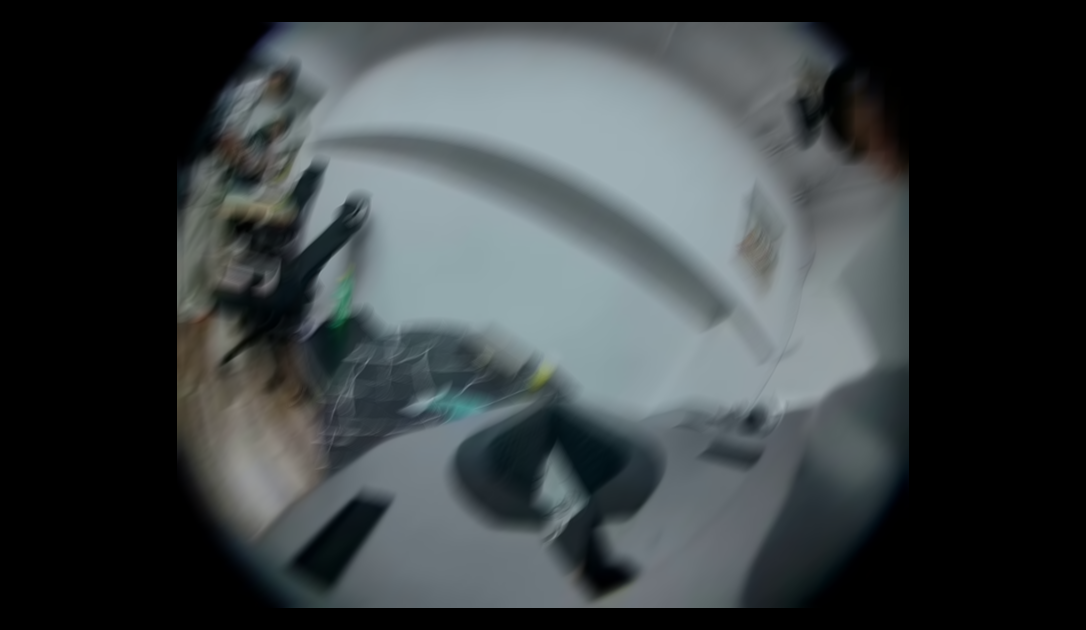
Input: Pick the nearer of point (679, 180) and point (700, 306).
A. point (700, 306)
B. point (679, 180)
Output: B. point (679, 180)
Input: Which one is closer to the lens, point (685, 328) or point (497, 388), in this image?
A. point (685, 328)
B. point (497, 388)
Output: B. point (497, 388)
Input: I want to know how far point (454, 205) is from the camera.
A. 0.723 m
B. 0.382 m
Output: A. 0.723 m
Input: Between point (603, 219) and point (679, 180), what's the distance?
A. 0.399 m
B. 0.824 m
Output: A. 0.399 m
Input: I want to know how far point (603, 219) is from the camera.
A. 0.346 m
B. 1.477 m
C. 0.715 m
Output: C. 0.715 m
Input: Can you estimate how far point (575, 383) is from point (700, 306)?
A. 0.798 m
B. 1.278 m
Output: A. 0.798 m
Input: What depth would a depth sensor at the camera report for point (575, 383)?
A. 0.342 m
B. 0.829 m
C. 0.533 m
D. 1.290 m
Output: B. 0.829 m
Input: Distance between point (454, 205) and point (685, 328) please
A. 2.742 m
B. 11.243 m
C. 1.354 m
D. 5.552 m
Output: C. 1.354 m
